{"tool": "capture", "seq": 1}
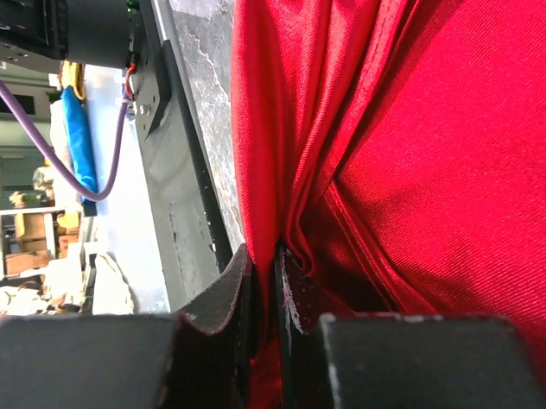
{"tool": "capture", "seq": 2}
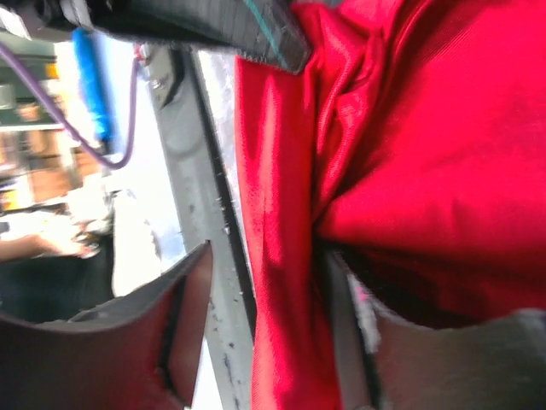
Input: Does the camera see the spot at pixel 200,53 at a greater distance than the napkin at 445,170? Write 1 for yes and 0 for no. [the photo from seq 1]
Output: 1
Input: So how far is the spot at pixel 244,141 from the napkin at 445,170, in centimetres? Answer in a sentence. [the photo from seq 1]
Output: The actual distance between the spot at pixel 244,141 and the napkin at 445,170 is close to 6.9 cm.
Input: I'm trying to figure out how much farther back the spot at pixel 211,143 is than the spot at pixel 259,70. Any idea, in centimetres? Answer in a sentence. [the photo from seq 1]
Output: How much farther the spot at pixel 211,143 is than the spot at pixel 259,70 from the camera: 8.8 cm.
